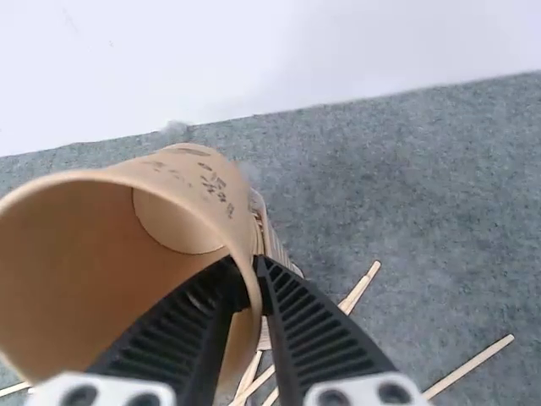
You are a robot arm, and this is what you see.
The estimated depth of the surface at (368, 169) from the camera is 0.402 metres.
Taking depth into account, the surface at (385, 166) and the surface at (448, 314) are 0.157 metres apart.
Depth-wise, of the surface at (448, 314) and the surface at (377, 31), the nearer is the surface at (448, 314).
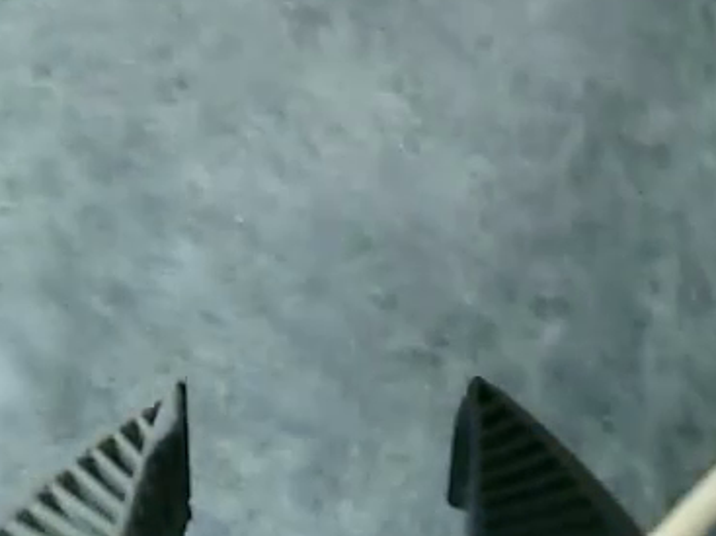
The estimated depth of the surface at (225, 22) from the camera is 0.202 metres.
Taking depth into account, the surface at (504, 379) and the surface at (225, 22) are 0.102 metres apart.
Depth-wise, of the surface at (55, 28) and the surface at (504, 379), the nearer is the surface at (504, 379).
